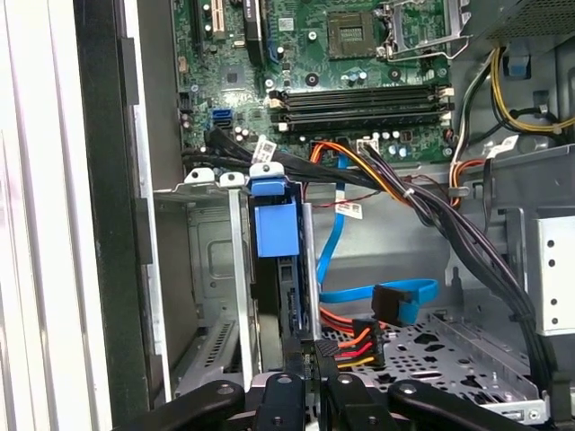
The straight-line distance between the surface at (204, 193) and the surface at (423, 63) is 9.6 inches.
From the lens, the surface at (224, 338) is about 11.2 inches away.
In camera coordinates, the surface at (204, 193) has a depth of 8.1 inches.
